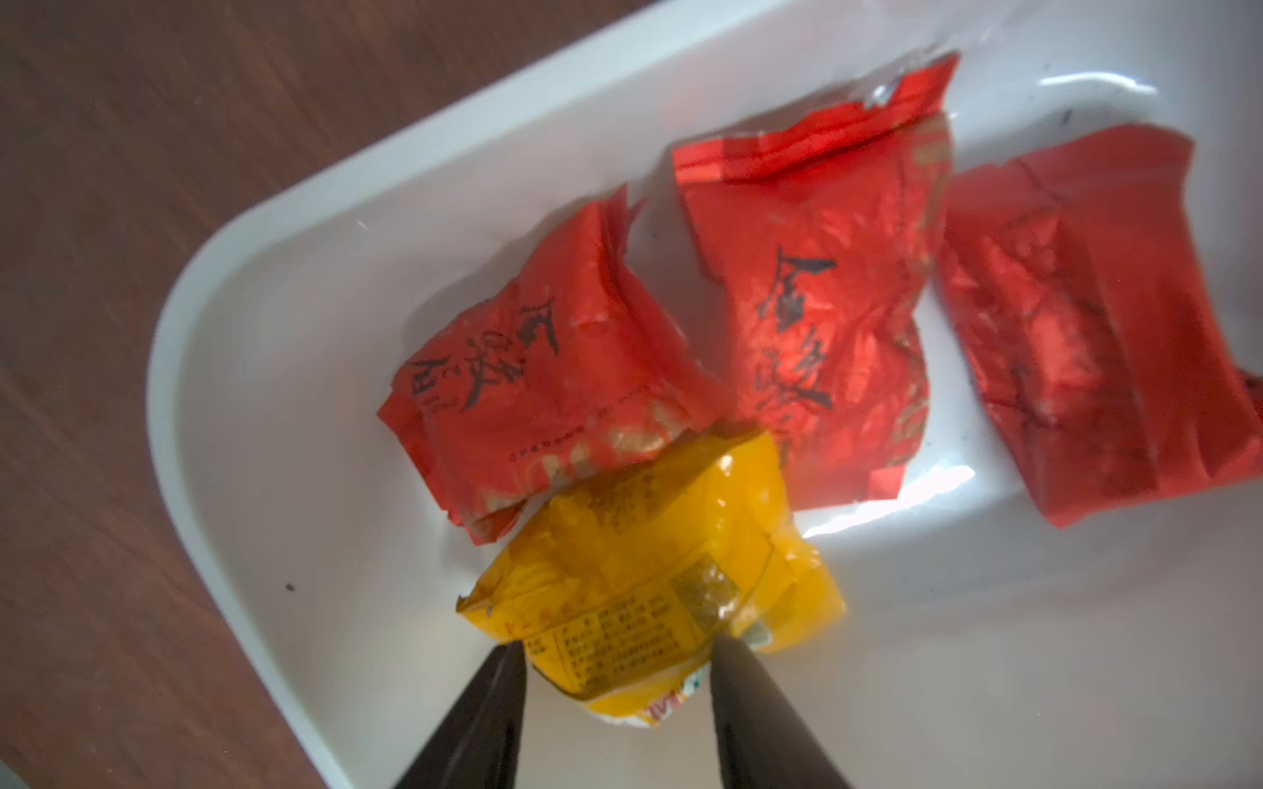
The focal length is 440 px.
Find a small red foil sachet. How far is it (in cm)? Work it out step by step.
Position in the image: (1112, 384)
Endpoints: (1049, 149), (1142, 501)
Size in the image = sqrt((1142 - 1049)^2 + (501 - 149)^2) = 364 px
True size: about 8.3 cm
Distance from the camera = focal length * true size / size in the image = 440 * 8.3 / 364 = 10.0 cm
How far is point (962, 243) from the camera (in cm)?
10.7
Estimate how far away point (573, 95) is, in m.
0.08
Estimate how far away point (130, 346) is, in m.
0.16
